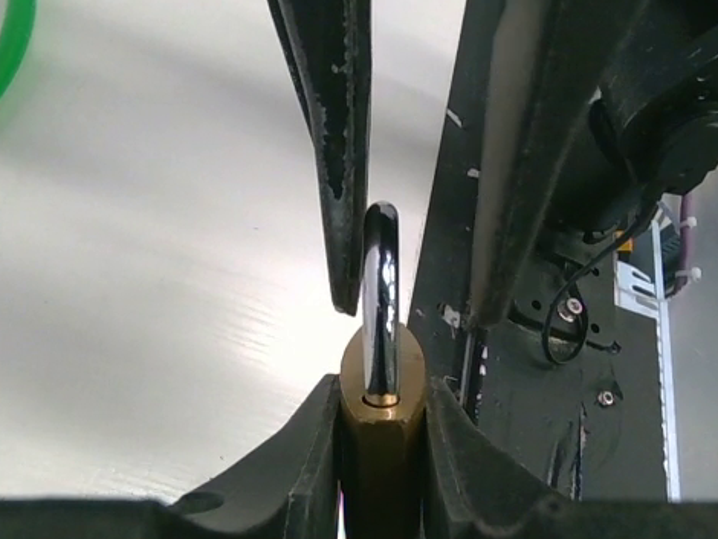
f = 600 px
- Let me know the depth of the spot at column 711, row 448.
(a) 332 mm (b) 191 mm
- a
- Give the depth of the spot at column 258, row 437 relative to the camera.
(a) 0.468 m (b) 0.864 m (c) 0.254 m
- c
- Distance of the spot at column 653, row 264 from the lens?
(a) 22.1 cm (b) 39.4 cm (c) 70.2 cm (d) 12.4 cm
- b
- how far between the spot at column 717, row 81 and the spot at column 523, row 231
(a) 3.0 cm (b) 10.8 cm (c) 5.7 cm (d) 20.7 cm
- d
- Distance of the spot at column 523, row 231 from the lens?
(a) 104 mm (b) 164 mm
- a
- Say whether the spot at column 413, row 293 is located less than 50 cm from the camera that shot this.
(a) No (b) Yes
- b
